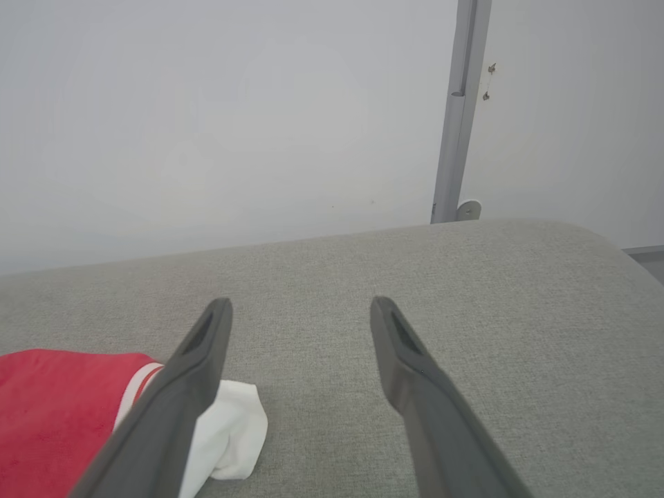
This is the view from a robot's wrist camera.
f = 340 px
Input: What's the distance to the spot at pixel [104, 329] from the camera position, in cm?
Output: I'd say 31.5 cm.
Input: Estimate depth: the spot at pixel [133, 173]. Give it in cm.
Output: The depth is 50.1 cm.
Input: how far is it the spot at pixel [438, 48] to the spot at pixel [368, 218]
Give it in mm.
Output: The distance is about 266 mm.
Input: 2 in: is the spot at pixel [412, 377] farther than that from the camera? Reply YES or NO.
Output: YES
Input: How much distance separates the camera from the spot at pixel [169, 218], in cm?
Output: I'd say 55.6 cm.
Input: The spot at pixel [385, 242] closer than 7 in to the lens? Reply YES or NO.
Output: NO
